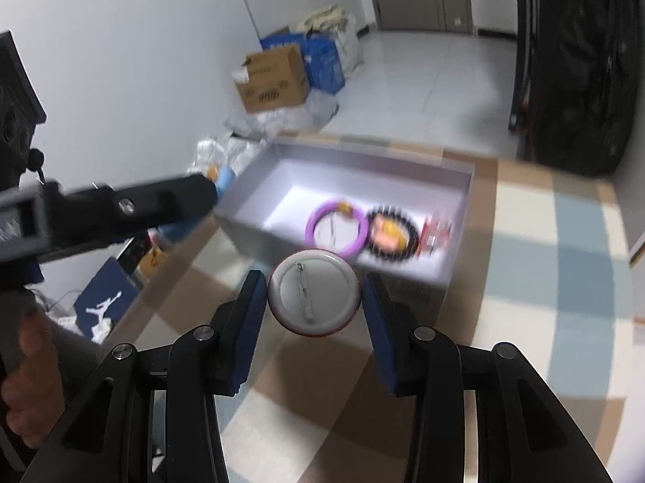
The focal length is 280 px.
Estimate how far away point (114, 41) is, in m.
0.64
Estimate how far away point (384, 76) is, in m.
1.42
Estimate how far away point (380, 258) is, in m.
0.20
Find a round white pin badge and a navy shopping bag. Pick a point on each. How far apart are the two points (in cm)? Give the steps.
Round white pin badge: at (314, 293), depth ~ 11.6 cm
Navy shopping bag: at (101, 304), depth ~ 63.3 cm
Offset across the image ~ 69.2 cm
Depth offset = 63.3 - 11.6 = 51.7 cm
Distance = sqrt(offset across the image**2 + depth offset**2) = sqrt(69.2**2 + 51.7**2) = 86.4 cm
